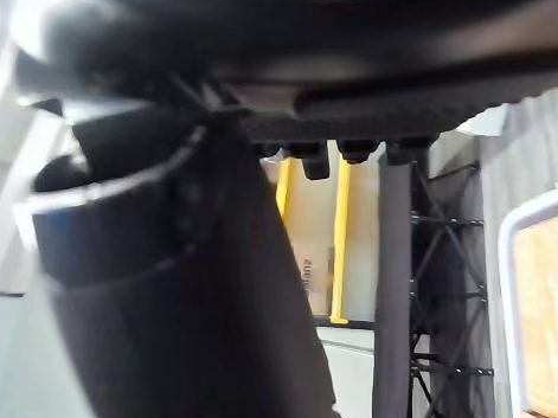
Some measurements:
What's the distance to the spot at (x=79, y=199) from the camera position, in centimetres? Answer in JSON.
Answer: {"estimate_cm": 5.1}
Can you measure the spot at (x=303, y=370) to the spot at (x=79, y=199), in centimetres? Answer in JSON.
Answer: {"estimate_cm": 4.8}
camera to the spot at (x=297, y=124) distance pls
Give it in centimetres. Answer in JSON.
Answer: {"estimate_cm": 7.6}
nearer the camera? the spot at (x=313, y=368) or the spot at (x=557, y=156)
Answer in JSON.
Answer: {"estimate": "spot at (x=313, y=368)"}
What's the camera's distance to the spot at (x=134, y=70), in centimetres? Answer in JSON.
Answer: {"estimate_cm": 5.5}
What depth would a depth sensor at the camera report for the spot at (x=303, y=370), in centimetres? Answer in JSON.
Answer: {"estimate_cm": 6.7}
In this picture, how far from the camera is the spot at (x=199, y=212), in centimetres? Answer in JSON.
Answer: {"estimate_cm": 5.4}
